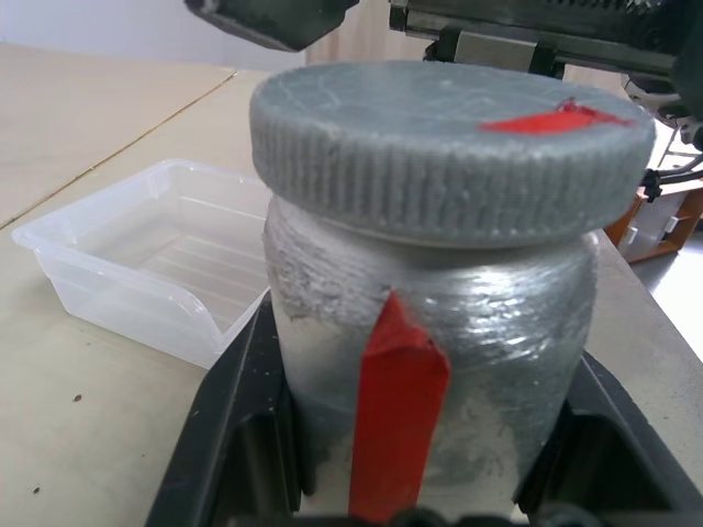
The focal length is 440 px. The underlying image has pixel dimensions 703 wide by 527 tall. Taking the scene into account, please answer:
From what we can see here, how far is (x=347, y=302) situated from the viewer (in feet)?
0.18

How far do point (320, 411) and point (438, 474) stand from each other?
1.8 centimetres

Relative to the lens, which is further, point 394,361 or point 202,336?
point 202,336

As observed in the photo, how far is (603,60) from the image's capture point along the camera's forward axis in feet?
0.27

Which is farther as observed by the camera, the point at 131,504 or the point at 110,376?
the point at 110,376

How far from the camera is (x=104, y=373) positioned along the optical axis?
0.16 metres

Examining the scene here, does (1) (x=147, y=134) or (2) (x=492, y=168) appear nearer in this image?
(2) (x=492, y=168)

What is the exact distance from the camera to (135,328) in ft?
0.54

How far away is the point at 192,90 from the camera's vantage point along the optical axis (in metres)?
0.50

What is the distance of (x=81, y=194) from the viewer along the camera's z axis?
0.28 meters

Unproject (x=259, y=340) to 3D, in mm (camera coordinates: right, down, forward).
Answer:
(-15, 12, 69)

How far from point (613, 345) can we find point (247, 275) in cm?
17.7

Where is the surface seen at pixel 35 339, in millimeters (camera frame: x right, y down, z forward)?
(-127, 30, 172)

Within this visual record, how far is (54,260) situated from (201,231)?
0.09 m

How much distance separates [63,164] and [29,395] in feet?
0.72

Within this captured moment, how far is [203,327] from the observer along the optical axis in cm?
14.4

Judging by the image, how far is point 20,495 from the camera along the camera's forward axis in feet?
0.40

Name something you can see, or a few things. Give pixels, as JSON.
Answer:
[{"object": "jar", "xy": [428, 331]}]
